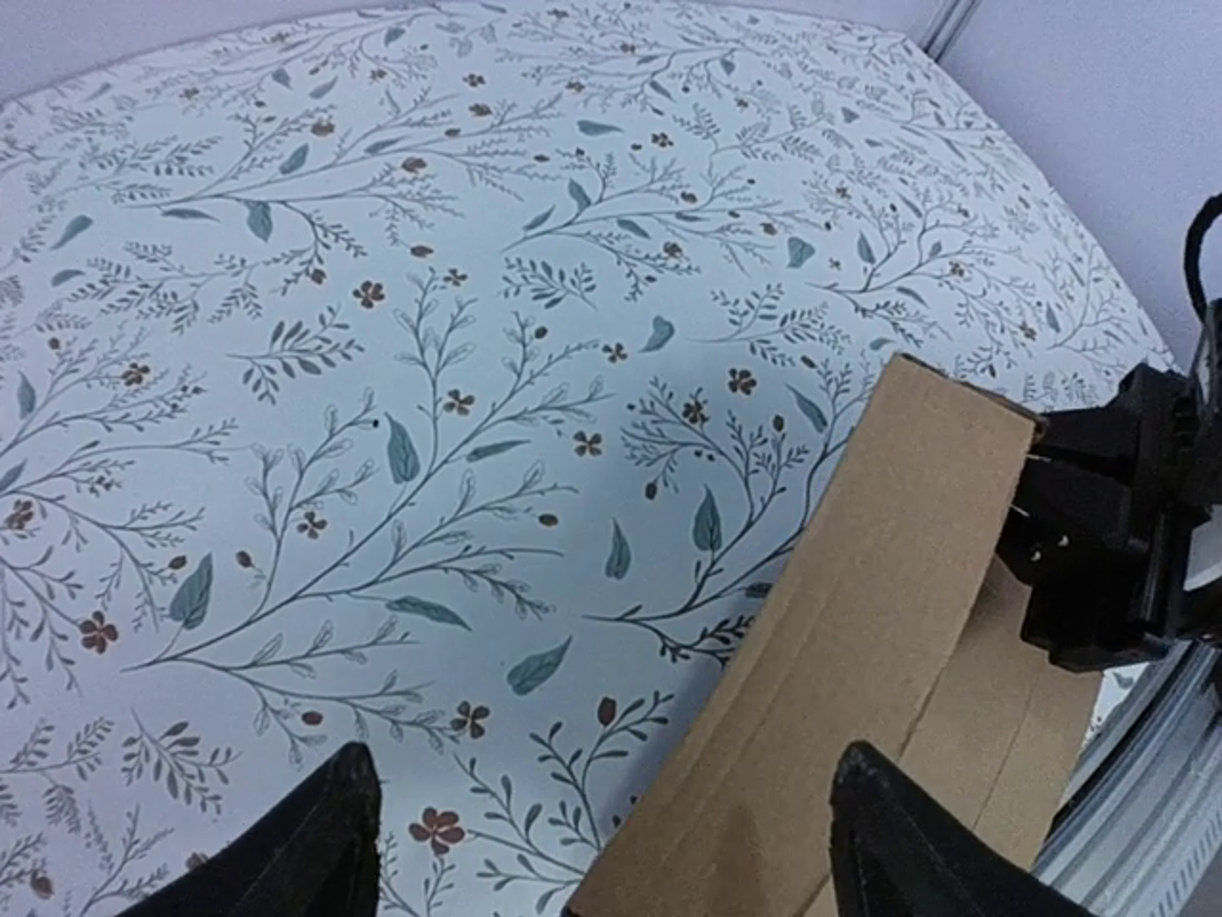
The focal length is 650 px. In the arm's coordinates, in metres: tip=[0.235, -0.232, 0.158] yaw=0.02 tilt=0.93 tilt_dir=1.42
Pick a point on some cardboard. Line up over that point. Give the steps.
Cardboard: at (867, 644)
Where the gripper would land: (512, 768)
Gap right in the picture ≈ 0.072 m
Gap up in the picture ≈ 0.030 m
Picture right, in the arm's axes = (cos(yaw), sin(yaw)) = (cos(0.02), sin(0.02)) = (1.000, 0.020)
Picture up, in the arm's axes = (-sin(yaw), cos(yaw)) = (-0.020, 1.000)
Move = gap right * picture right + gap up * picture up = 0.072 * (1.000, 0.020) + 0.030 * (-0.020, 1.000) = (0.071, 0.031) m
Target = tip + move = (0.235, -0.232) + (0.071, 0.031) = (0.306, -0.201) m
Length of the move = sqrt(0.071^2 + 0.031^2) = 0.077 m
Lined up already (within 0.02 m)? 0.077 >= 0.02, so no
